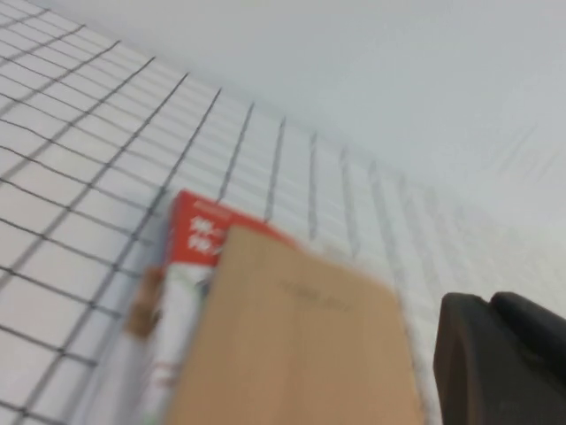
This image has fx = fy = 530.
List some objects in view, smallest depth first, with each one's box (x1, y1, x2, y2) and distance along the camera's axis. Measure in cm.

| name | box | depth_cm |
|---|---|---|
| brown cardboard box | [165, 228, 423, 425] | 31.4 |
| red and white package | [141, 190, 293, 425] | 38.6 |
| black wire grid | [0, 0, 562, 424] | 47.8 |

